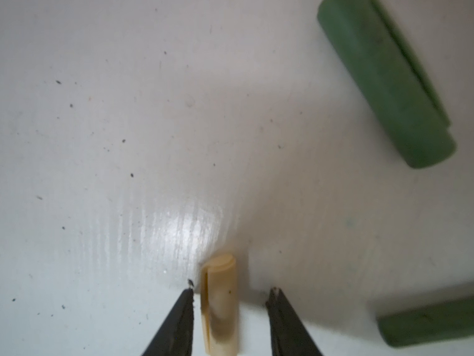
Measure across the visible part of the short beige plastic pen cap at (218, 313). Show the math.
Real span ≈ 1.8 cm
Opposite edges: (201, 314), (239, 313)
Span in pixels = sqrt((239 - 201)^2 + (314 - 313)^2) = 38 px
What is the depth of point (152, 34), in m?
0.079
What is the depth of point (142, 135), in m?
0.089
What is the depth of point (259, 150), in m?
0.084
